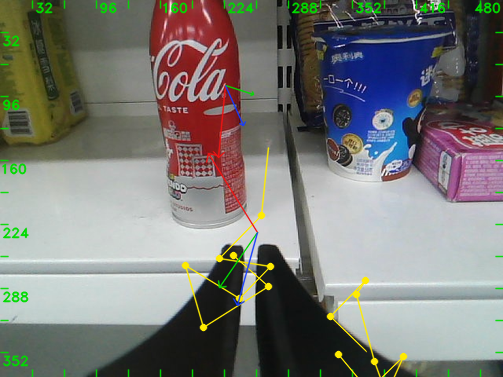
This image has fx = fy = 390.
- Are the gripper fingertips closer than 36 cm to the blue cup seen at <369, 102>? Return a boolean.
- True
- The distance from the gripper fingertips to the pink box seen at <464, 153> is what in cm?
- 19.7 cm
